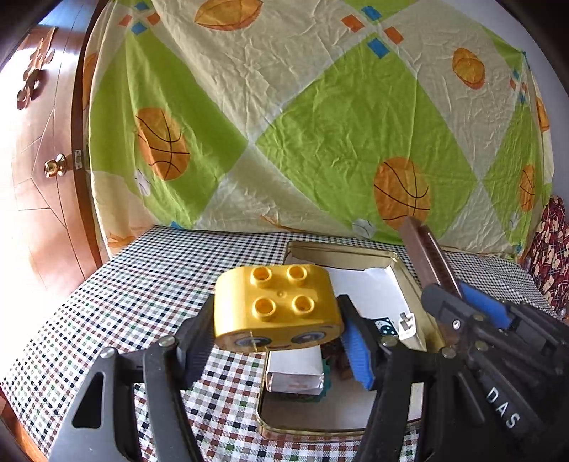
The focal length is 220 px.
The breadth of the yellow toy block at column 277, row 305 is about 2.2 in.
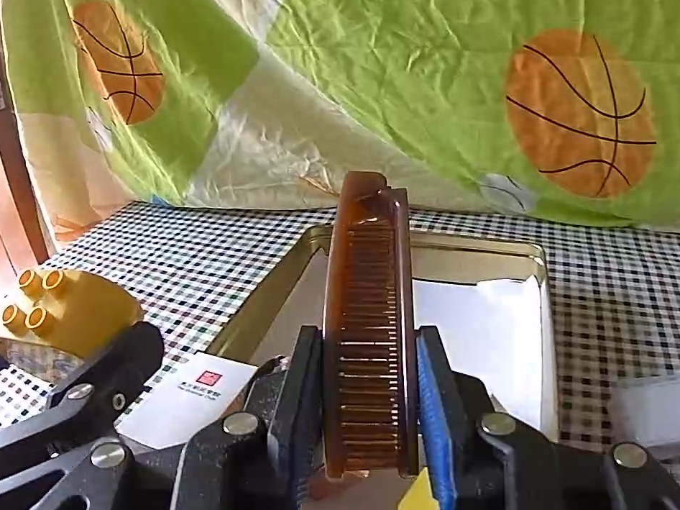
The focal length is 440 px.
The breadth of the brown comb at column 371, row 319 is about 1.0 in.
